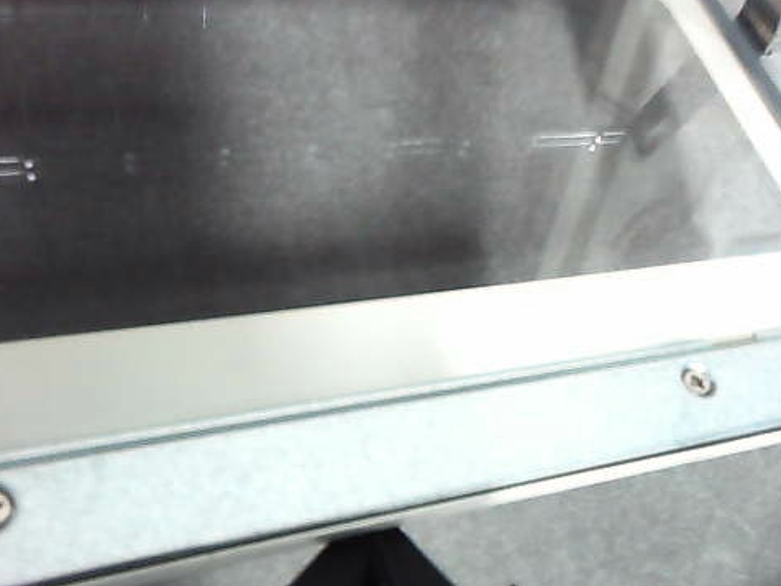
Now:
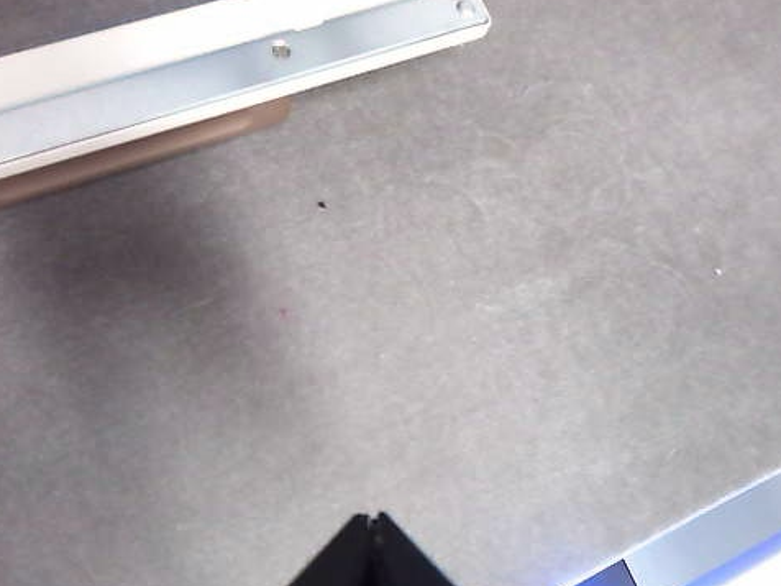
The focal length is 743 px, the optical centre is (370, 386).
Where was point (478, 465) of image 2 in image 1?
out of view
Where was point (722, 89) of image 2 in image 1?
out of view
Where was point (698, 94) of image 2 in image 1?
out of view
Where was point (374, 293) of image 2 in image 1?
out of view
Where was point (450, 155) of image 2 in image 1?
[679, 538]
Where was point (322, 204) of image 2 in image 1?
out of view
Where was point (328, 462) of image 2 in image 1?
out of view
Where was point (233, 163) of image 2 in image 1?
hidden
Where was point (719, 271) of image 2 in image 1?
out of view
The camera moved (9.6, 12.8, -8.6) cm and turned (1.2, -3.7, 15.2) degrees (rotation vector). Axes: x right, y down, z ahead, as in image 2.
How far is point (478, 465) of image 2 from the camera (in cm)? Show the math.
Match in image 1: out of view, so can't triangulate
Depth by eye ≈ 30.4 cm
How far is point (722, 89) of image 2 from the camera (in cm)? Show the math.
Match in image 1: out of view, so can't triangulate
Depth by eye ≈ 37.1 cm
